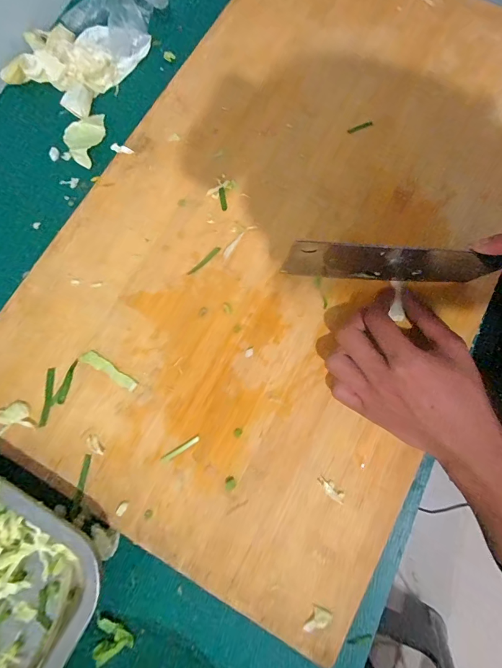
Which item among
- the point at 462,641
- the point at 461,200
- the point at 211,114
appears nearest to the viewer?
the point at 461,200

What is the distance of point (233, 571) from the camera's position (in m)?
0.327

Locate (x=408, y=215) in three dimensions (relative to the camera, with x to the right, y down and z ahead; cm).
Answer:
(15.9, -12.0, 31.5)

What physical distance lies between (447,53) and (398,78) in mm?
69

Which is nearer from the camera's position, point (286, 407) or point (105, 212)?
point (286, 407)

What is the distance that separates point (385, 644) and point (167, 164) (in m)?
1.194

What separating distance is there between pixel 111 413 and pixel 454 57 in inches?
20.30

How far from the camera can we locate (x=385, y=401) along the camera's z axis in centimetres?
27.2

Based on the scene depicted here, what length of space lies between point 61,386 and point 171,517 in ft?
0.501

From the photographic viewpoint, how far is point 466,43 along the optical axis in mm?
317

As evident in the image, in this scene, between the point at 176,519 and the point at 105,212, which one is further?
the point at 105,212

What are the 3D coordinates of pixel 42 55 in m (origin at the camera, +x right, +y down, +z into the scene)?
(-0.234, -0.321, 0.401)

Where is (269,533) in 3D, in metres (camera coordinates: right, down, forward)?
(0.021, 0.162, 0.323)

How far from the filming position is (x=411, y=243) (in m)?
0.310

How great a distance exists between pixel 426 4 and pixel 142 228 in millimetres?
412

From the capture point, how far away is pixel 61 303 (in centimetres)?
37.6

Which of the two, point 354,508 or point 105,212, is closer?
point 354,508

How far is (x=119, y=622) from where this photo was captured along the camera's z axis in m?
0.359

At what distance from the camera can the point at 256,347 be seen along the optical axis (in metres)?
0.336

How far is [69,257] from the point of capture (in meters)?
0.377

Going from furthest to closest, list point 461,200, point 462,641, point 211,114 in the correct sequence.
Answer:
point 462,641
point 211,114
point 461,200

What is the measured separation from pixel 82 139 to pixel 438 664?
113.6cm

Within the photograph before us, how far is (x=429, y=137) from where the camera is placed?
31.6 cm
